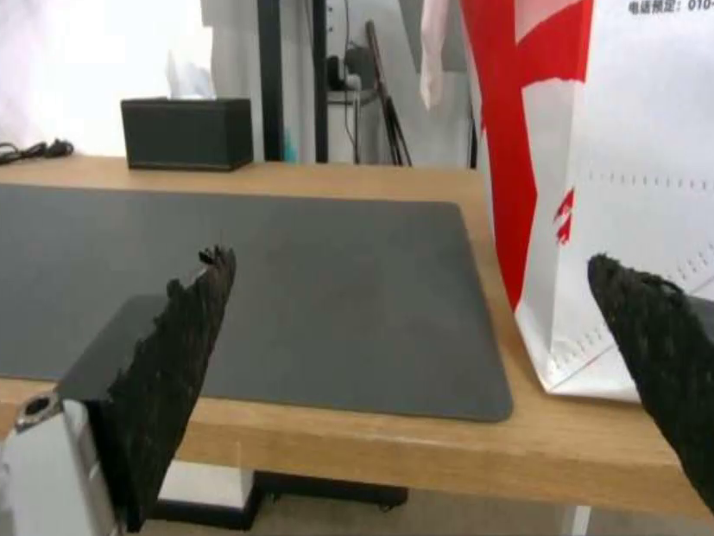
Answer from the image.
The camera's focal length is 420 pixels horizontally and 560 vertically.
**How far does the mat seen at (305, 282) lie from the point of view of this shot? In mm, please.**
Approximately 404 millimetres.

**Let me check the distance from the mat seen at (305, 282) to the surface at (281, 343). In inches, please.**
approx 3.7 inches

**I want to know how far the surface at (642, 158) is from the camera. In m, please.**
0.198 metres from the camera.

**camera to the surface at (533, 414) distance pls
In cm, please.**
I'd estimate 23.9 centimetres.

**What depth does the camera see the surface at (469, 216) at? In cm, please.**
It's 56.9 centimetres away.

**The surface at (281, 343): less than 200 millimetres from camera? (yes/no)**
no

